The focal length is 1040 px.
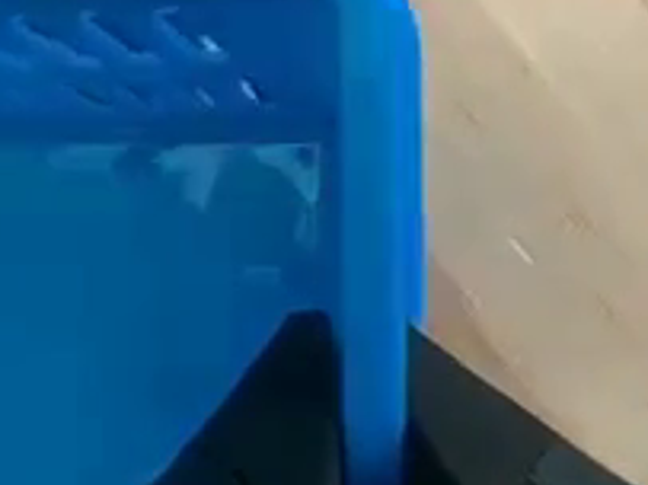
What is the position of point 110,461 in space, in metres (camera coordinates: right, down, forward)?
(-0.036, 0.036, 0.171)

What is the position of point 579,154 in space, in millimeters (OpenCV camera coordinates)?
(43, -15, 179)

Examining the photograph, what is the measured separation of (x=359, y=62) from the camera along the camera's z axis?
0.266ft

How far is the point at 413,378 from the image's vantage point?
8.8 centimetres

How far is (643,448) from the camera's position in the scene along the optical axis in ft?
0.593

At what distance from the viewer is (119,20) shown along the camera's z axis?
10.1 cm

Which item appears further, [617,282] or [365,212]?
[617,282]

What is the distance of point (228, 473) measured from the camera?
2.76 inches

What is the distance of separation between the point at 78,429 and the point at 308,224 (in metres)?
0.051

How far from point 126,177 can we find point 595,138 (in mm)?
79

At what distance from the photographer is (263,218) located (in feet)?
0.544

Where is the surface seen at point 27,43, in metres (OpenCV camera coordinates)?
(-0.032, -0.022, 0.110)

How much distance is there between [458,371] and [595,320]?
9.6 centimetres

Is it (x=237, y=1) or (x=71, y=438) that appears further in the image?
(x=71, y=438)

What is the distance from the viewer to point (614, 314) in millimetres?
180

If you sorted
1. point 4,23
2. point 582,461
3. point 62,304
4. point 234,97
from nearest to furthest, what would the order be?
point 582,461, point 4,23, point 234,97, point 62,304

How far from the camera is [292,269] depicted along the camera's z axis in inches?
6.52

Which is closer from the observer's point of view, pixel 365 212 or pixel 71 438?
pixel 365 212

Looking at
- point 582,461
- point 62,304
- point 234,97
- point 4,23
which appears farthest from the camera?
point 62,304

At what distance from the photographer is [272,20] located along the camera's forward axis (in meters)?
0.100

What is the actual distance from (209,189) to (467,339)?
53mm

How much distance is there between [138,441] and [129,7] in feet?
0.309

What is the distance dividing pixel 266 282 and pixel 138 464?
3.7 centimetres
